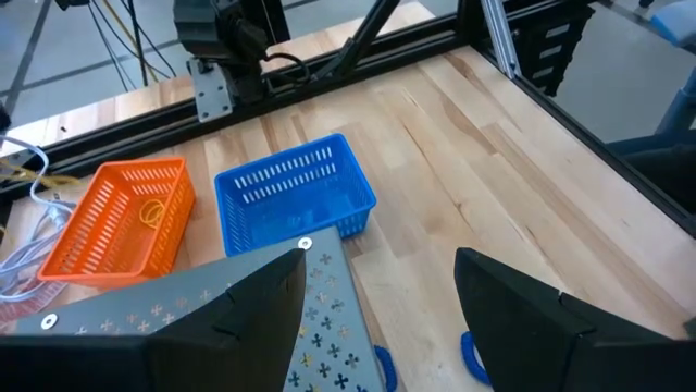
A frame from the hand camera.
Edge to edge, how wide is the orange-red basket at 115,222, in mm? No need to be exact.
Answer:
I'd estimate 127 mm.
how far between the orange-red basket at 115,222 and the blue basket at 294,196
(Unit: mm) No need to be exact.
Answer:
It's about 224 mm.
